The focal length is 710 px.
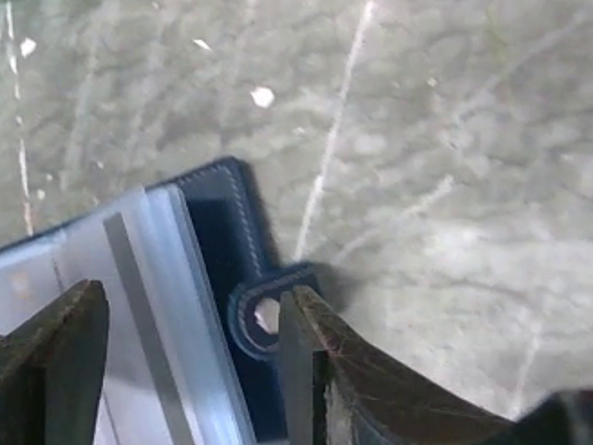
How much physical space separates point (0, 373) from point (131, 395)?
0.168m

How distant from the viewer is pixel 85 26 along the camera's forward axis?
10.37 inches

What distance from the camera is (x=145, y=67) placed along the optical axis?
0.830 feet

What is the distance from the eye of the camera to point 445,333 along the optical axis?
21.6 centimetres

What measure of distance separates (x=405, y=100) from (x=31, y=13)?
160mm

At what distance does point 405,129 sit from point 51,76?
147 mm

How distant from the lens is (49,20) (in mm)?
271

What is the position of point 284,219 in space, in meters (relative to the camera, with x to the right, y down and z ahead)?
(-0.004, -0.001, 0.235)

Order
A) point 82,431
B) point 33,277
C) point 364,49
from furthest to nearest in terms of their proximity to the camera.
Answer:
point 33,277, point 364,49, point 82,431

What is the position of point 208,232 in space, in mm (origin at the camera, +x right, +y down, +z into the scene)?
(-30, 3, 239)

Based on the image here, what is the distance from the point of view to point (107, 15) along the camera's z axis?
0.258 metres

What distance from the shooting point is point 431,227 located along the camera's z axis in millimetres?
214

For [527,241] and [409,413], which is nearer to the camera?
[409,413]

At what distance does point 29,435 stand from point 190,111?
164 millimetres

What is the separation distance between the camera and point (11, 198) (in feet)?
0.965

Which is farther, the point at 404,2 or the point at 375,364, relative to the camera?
the point at 404,2

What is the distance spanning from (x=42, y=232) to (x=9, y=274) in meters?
0.023

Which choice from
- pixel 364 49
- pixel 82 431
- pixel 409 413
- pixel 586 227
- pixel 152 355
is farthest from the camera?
pixel 152 355

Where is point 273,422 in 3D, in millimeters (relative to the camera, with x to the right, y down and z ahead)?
(-8, 66, 236)

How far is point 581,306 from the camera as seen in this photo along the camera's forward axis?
0.198 metres

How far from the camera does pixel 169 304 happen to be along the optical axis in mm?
229

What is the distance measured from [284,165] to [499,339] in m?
0.084

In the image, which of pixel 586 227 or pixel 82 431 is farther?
pixel 586 227
